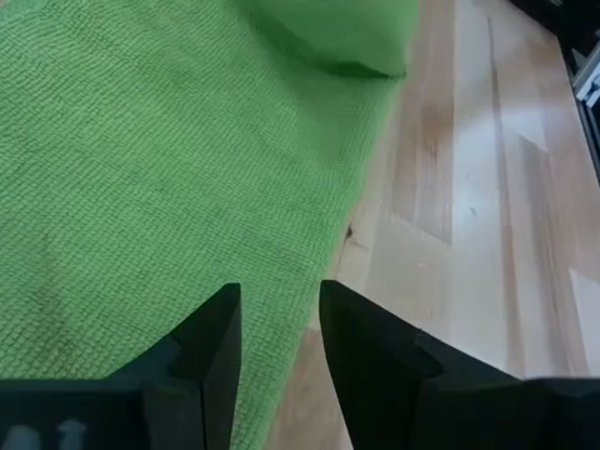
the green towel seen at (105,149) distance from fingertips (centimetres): 7.9
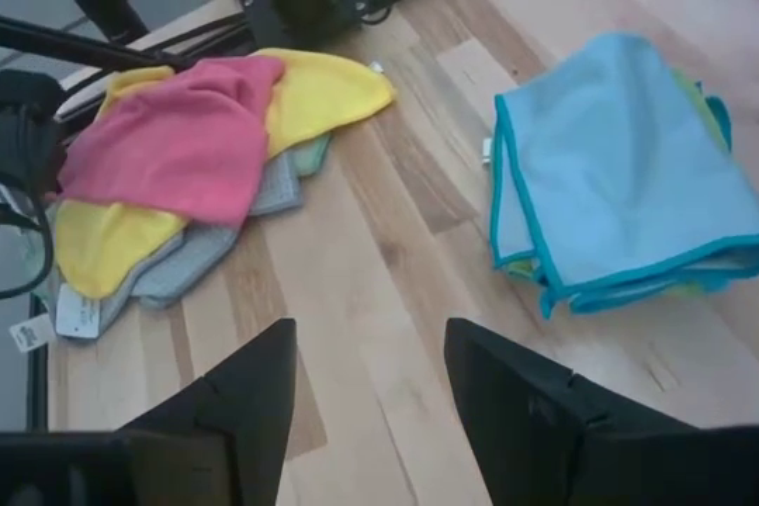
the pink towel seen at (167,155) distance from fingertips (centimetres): 35.2
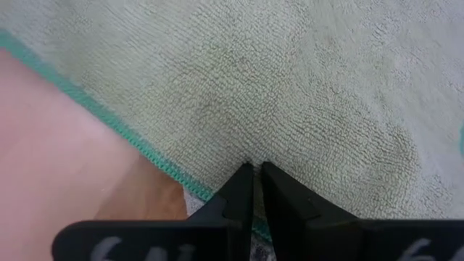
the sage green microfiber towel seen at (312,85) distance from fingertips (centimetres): 5.3
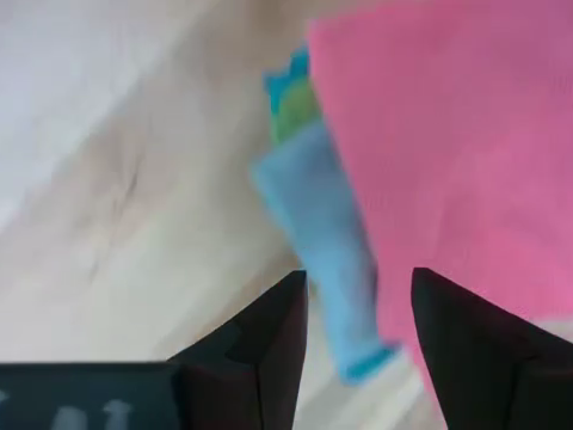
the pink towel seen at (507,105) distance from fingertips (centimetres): 8.8
